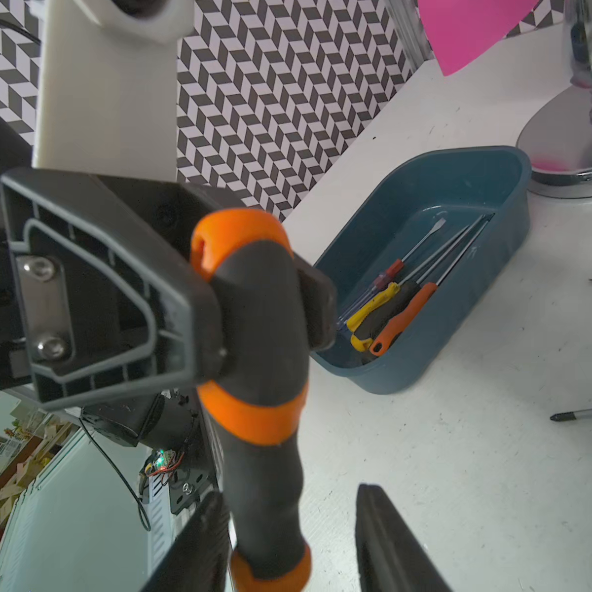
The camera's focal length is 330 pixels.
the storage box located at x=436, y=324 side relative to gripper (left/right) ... Right
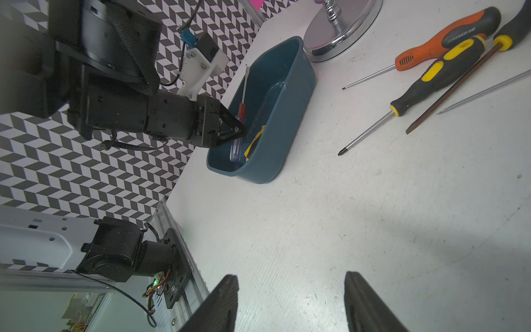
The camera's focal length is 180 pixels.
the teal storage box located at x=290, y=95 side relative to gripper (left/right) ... Right
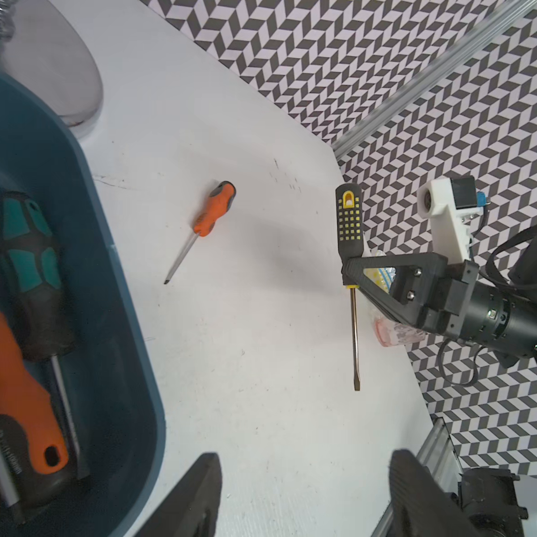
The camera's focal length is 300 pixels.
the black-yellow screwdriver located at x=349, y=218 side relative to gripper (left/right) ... Right
